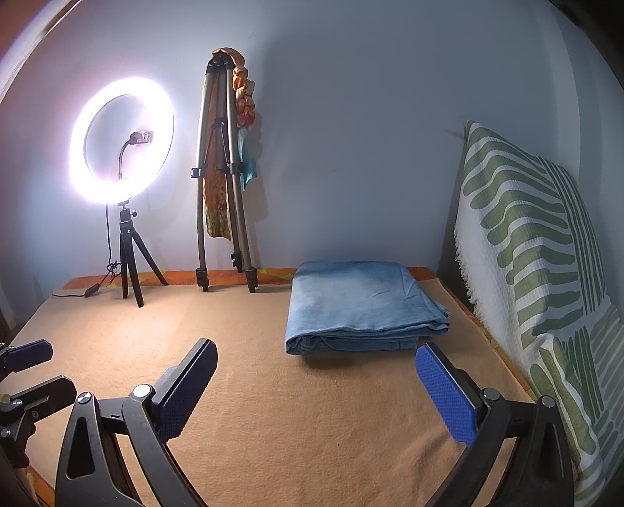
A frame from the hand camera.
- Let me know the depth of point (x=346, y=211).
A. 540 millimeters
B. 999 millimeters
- A.
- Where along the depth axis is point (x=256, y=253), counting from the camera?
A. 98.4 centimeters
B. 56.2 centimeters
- B.
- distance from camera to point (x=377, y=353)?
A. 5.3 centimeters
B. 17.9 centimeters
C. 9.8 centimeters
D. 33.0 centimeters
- D.
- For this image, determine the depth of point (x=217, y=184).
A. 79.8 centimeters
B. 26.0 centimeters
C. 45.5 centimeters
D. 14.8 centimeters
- C.
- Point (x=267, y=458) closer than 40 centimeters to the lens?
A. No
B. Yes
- B.
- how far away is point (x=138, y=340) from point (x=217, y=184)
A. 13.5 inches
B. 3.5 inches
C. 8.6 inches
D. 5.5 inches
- A.
